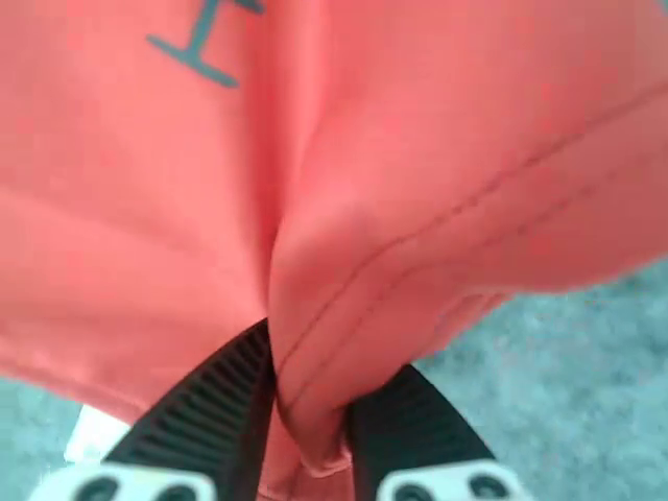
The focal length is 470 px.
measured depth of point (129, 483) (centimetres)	7.0
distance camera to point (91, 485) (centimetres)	7.0
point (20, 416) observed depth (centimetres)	17.7
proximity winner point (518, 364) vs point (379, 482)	point (379, 482)
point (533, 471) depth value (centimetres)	17.2
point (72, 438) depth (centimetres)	18.0
